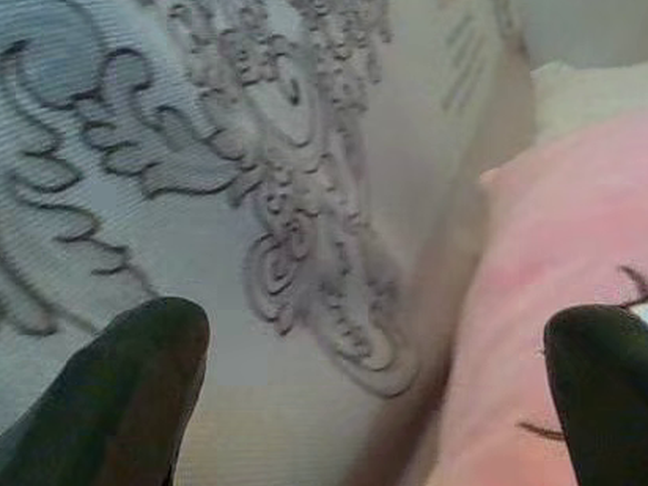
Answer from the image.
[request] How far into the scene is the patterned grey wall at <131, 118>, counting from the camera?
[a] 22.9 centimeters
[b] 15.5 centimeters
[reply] [b] 15.5 centimeters
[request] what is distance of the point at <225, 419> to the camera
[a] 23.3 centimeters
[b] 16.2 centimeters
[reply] [b] 16.2 centimeters
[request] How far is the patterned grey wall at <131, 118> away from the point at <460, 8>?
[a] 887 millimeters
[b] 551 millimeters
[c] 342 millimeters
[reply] [b] 551 millimeters
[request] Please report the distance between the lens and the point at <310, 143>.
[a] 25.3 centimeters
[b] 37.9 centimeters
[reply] [a] 25.3 centimeters
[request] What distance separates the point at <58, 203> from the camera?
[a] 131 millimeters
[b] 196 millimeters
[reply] [a] 131 millimeters
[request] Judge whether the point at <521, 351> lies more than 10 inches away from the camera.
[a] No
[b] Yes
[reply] [a] No
